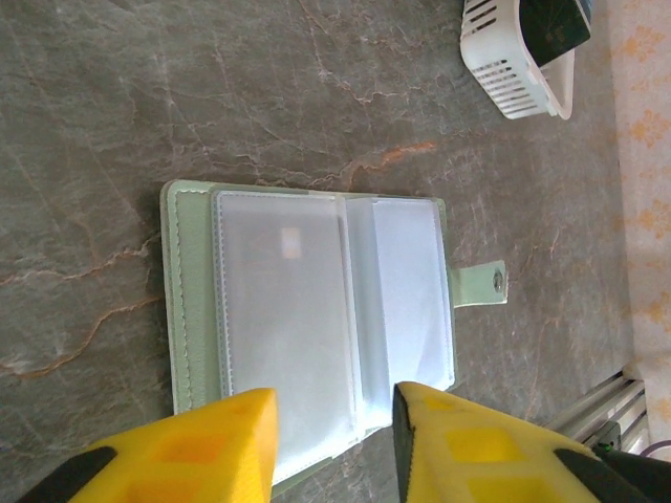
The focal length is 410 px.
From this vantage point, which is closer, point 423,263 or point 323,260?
point 323,260

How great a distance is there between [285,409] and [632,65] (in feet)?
2.661

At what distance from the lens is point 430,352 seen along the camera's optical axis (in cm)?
19.8

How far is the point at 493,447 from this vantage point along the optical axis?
0.229 feet

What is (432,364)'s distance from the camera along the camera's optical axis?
0.199 m

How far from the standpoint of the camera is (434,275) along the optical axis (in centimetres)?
20.6

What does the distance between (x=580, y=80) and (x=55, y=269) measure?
56.8 cm

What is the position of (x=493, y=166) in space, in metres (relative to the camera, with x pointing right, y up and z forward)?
(0.116, 0.062, 0.293)

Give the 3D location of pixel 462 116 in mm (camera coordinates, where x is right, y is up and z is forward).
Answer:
(86, 88, 265)

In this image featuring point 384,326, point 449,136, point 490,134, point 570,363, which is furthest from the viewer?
point 570,363

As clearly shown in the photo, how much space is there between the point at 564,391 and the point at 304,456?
12.48 inches

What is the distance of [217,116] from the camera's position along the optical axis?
13.9 centimetres

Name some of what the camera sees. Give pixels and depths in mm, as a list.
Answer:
- counter [316,105]: 172 mm

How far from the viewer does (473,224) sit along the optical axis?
0.866 ft

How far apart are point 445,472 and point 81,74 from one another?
126 millimetres

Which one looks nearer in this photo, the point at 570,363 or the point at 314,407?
the point at 314,407

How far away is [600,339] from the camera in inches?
18.35

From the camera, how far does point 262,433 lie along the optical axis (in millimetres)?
81
